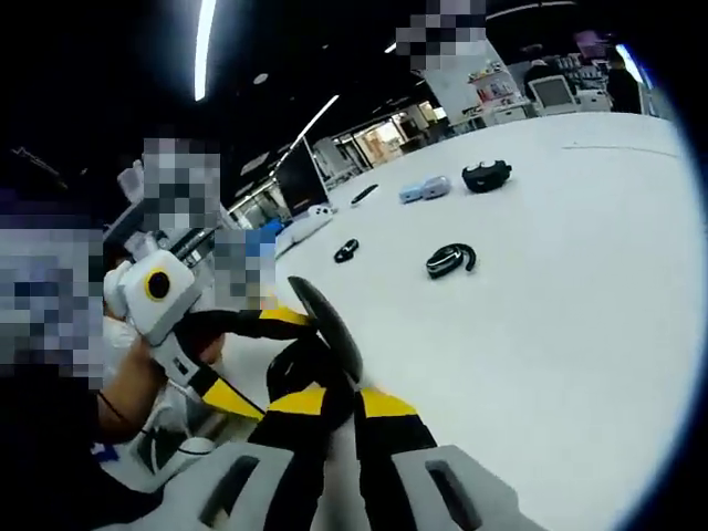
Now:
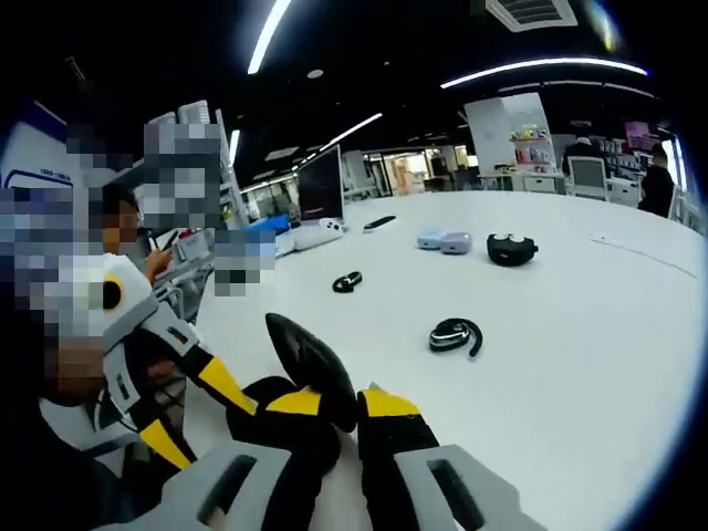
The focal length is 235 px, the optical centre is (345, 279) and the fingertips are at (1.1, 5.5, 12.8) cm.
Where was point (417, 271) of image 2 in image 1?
[406, 222]
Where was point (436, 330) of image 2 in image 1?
[431, 259]
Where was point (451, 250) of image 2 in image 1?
[432, 194]
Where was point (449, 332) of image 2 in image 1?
[443, 257]
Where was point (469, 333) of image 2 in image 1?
[462, 253]
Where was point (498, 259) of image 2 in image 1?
[476, 188]
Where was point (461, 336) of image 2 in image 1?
[454, 256]
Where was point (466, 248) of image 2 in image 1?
[445, 189]
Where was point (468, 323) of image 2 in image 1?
[459, 246]
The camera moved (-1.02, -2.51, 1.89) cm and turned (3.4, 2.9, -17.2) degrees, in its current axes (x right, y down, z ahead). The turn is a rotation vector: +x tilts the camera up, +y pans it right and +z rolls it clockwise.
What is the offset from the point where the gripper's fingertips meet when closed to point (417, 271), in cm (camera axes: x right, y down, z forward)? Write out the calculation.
Same point in image 1: (406, 222)
Lens distortion: too large to triangulate
Depth by eye ≈ 30.6 cm
Right of the camera ≈ 9.7 cm
Down from the camera ≈ -1.1 cm
From the fingertips = (right, down, depth) - fingertips = (9.7, -1.1, 30.6) - (1.1, 5.5, 12.8) = (8.6, -6.6, 17.8) cm
Between the fingers? no
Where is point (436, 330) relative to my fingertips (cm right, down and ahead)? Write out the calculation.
Same point in image 1: (431, 259)
Lens distortion: too large to triangulate
Depth by eye ≈ 17.2 cm
Right of the camera ≈ 7.1 cm
Down from the camera ≈ 4.0 cm
From the fingertips = (right, down, depth) - fingertips = (7.1, 4.0, 17.2) - (1.1, 5.5, 12.8) = (6.0, -1.5, 4.4) cm
Between the fingers? no
